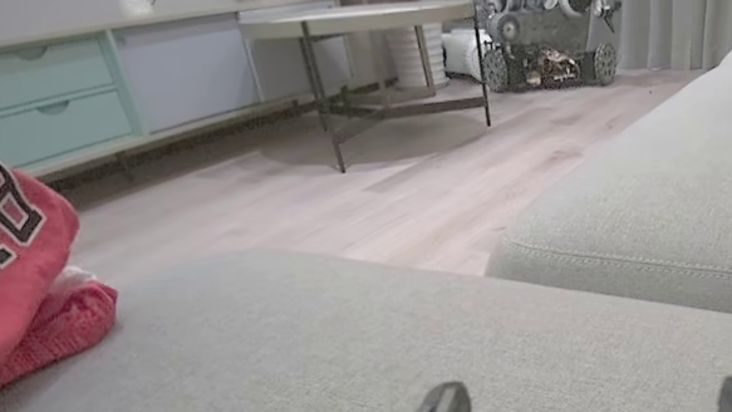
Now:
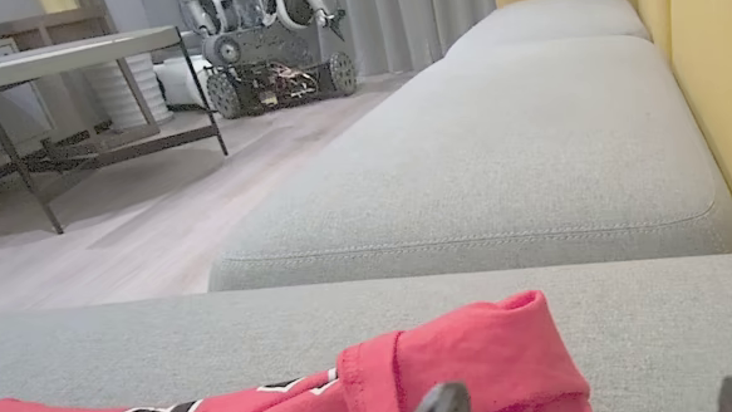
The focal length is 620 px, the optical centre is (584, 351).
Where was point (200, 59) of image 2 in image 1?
[483, 33]
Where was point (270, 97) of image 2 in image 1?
[535, 77]
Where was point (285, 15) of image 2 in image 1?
[566, 1]
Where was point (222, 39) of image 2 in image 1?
[506, 17]
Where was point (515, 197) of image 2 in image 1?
out of view
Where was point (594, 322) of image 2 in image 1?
out of view
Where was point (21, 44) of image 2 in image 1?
out of view
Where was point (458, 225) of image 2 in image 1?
out of view
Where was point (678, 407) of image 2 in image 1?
out of view
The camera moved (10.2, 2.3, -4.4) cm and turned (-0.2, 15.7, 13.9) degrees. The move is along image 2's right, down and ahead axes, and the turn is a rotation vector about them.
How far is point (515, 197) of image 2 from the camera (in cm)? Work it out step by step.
Match in image 1: out of view, so can't triangulate
Depth by eye ≈ 61.5 cm
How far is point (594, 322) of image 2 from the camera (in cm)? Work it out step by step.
Match in image 1: out of view, so can't triangulate
Depth by eye ≈ 35.0 cm
